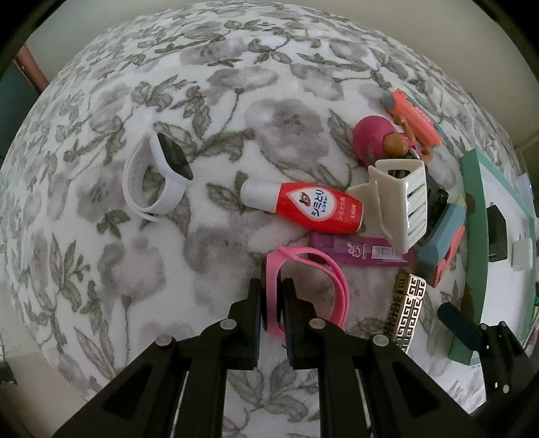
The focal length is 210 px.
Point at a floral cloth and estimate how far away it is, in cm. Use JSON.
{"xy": [261, 90], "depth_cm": 15.6}
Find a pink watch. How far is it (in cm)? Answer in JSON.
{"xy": [276, 259], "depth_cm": 11.3}
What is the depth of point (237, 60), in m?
0.165
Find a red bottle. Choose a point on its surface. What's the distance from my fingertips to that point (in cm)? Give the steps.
Where the fingertips would meet: pixel (268, 285), depth ~ 13.1 cm
Red bottle: pixel (320, 209), depth ~ 11.6 cm
Forward = object depth - fingertip depth = 11.6 - 13.1 = -1.5 cm
Right of the fingertips ~ 3.0 cm
Down from the fingertips ~ -4.8 cm
Total distance = sqrt(forward**2 + right**2 + down**2) = sqrt((-1.5)**2 + 3.0**2 + (-4.8)**2) = 5.9 cm
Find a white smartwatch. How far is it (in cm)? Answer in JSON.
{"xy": [156, 149], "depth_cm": 10.7}
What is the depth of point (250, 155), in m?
0.142
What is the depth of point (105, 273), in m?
0.120
